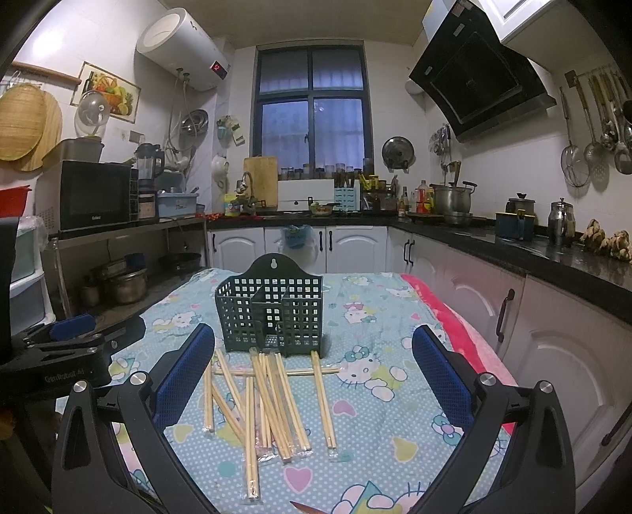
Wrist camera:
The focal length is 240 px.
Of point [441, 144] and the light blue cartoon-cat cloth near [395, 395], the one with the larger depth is point [441, 144].
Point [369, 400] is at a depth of 0.273 m.
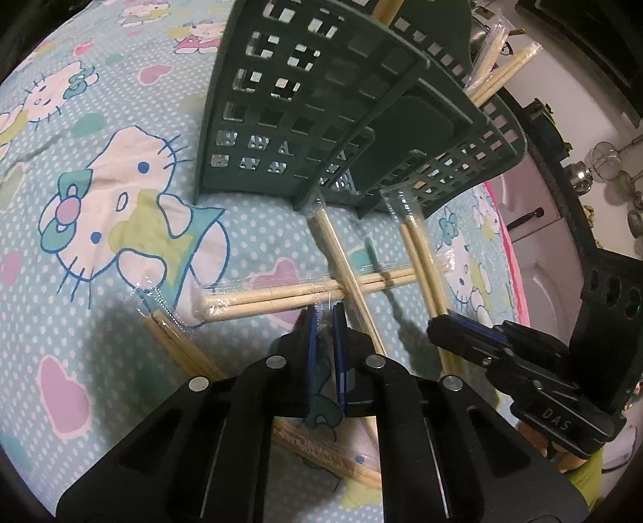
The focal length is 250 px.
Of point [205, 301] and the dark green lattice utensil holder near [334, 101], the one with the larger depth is point [205, 301].
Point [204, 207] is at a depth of 0.111 m.
